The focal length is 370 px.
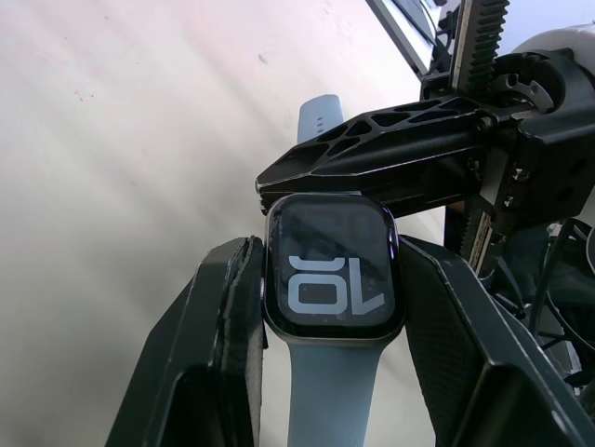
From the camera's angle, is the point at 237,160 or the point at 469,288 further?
the point at 237,160

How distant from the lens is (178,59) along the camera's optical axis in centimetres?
19.9

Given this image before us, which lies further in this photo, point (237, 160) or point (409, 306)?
point (237, 160)

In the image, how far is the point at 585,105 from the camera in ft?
0.336

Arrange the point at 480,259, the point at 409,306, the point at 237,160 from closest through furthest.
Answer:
the point at 409,306 → the point at 480,259 → the point at 237,160

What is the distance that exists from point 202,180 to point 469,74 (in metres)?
0.122

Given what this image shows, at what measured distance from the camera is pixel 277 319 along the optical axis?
8.2 cm

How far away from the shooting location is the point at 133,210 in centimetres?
14.8

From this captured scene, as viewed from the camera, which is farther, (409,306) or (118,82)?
(118,82)

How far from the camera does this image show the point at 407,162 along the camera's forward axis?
4.14 inches

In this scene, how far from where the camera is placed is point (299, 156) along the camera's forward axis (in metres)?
0.113

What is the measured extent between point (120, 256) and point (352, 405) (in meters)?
0.098

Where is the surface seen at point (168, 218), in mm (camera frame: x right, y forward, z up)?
(-54, 158, 2)

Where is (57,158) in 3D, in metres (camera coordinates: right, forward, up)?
(-0.088, 0.135, 0.024)

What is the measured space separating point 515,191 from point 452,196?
20 millimetres

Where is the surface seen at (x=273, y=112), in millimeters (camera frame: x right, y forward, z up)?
(-14, 242, 73)

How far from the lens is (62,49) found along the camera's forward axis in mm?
154

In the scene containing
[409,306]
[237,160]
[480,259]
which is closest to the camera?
[409,306]

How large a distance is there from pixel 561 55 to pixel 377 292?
98mm

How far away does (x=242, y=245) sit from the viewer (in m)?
0.089

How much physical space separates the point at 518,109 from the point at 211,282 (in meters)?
0.101

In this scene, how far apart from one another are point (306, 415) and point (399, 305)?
0.117 ft

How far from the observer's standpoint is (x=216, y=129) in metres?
0.199
